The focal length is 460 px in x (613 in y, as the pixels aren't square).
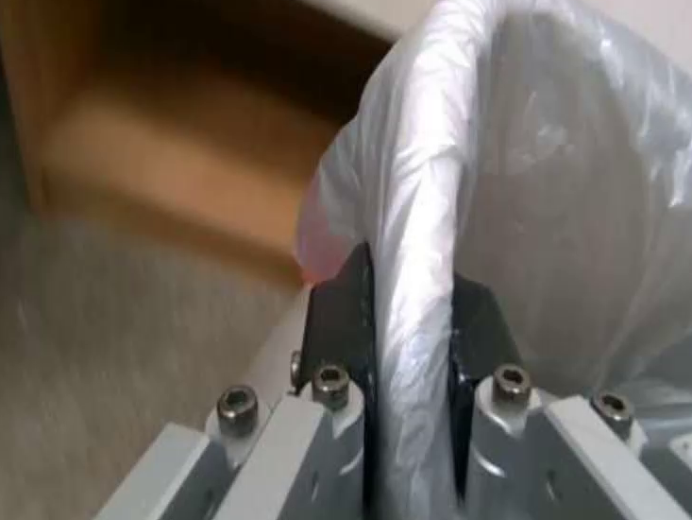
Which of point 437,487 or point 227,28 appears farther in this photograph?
point 227,28

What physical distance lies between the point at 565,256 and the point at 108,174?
425mm

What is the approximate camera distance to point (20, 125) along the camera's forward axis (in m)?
0.42

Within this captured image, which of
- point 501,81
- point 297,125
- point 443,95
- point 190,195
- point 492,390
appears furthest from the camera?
point 297,125

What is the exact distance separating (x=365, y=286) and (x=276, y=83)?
1.726 ft

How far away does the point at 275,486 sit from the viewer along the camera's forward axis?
0.231 ft

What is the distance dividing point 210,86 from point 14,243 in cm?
24.3

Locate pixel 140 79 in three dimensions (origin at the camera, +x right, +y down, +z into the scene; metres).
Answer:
(-0.234, -0.154, 0.530)

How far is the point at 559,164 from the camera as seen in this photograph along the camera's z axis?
0.17 m

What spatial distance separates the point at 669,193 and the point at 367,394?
0.469 feet

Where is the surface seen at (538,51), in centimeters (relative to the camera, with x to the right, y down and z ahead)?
(6.1, -5.0, 14.5)

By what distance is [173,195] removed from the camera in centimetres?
47.2

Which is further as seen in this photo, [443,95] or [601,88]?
[601,88]

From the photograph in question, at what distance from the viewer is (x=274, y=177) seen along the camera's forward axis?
0.53 metres

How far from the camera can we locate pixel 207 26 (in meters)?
0.62

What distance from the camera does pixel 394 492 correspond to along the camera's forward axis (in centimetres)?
9.8

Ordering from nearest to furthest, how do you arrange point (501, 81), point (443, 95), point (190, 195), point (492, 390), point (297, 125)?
point (492, 390) < point (443, 95) < point (501, 81) < point (190, 195) < point (297, 125)

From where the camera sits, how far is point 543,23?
139 mm

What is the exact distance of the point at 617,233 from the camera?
184 millimetres

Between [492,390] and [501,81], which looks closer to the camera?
[492,390]

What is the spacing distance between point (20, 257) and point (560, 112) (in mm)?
479

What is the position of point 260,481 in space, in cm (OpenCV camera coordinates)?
(-1.3, 2.6, 7.1)

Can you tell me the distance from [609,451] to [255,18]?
2.162 ft
